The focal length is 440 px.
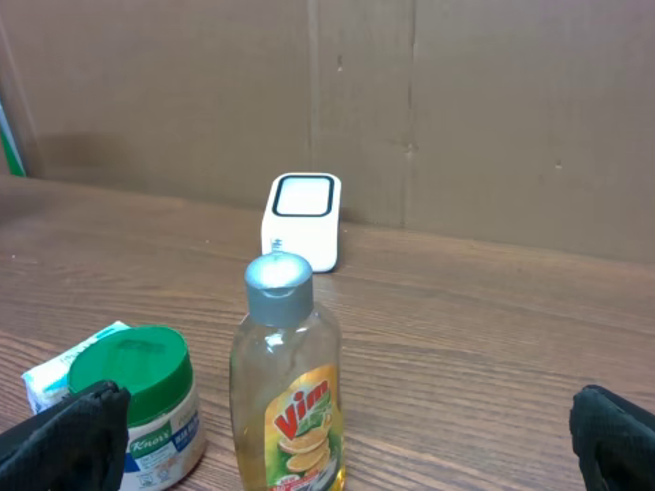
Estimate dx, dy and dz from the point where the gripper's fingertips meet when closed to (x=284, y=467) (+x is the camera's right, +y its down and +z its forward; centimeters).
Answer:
(-2.9, 8.3, 14.1)

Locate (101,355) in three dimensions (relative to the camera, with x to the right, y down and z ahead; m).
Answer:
(-0.135, 0.066, 0.276)

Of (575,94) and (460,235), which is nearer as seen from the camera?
(575,94)

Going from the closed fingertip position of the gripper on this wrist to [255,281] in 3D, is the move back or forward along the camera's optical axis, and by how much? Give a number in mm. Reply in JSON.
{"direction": "forward", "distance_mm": 119}

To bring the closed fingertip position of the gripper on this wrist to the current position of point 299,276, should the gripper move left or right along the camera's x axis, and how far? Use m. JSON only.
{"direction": "left", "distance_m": 0.020}

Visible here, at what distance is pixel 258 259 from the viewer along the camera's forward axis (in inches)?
8.78

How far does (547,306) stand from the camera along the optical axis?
0.456 meters

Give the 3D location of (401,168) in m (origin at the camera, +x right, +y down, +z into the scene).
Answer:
(0.106, -0.109, 0.618)

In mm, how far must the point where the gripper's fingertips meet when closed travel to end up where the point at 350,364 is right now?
299

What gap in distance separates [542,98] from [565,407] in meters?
0.358

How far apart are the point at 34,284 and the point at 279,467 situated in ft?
1.427

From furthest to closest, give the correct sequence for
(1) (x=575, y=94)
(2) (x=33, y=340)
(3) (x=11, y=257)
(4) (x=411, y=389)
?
(3) (x=11, y=257)
(1) (x=575, y=94)
(2) (x=33, y=340)
(4) (x=411, y=389)

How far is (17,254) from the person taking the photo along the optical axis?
23.86 inches

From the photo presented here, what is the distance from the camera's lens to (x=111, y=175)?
34.85 inches

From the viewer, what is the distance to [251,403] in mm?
224

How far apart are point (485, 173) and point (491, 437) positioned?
36.4 cm

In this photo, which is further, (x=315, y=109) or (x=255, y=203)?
(x=255, y=203)

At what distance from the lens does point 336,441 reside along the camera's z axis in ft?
0.834

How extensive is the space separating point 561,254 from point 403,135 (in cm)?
26.5

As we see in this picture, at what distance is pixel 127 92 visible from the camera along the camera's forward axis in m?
0.780

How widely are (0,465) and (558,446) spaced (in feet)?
1.084

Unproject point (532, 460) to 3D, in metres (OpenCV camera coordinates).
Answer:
(0.140, 0.146, 0.290)

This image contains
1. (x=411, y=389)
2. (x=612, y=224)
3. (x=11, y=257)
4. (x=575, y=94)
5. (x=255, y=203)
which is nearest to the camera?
(x=411, y=389)

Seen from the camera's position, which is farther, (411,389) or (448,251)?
(448,251)

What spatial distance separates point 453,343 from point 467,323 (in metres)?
0.036

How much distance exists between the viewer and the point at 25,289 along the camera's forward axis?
0.520 meters

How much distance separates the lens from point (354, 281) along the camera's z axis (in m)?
0.517
